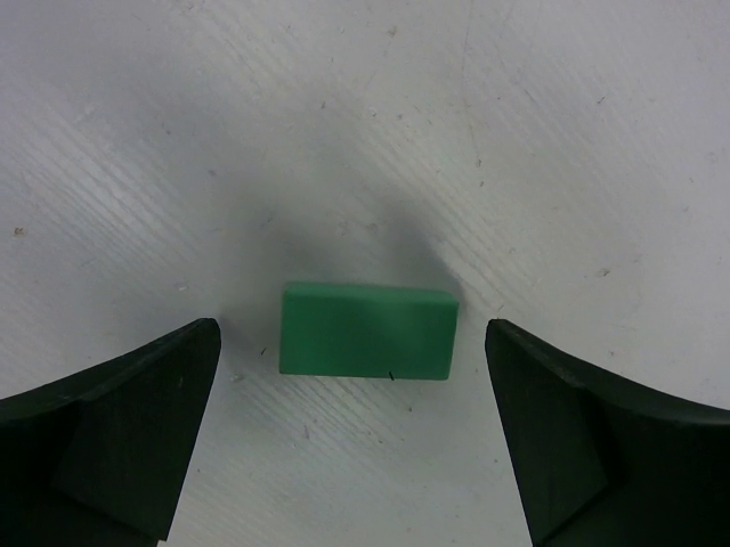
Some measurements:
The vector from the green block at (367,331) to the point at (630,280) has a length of 10.4 cm.
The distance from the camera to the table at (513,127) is 15.1 cm.
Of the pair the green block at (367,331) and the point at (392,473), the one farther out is the point at (392,473).
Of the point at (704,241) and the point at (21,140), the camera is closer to the point at (21,140).
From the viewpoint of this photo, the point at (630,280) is 16.9 cm away.
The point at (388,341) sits 14.9 cm from the camera.
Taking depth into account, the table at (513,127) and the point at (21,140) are 15.7 cm apart.
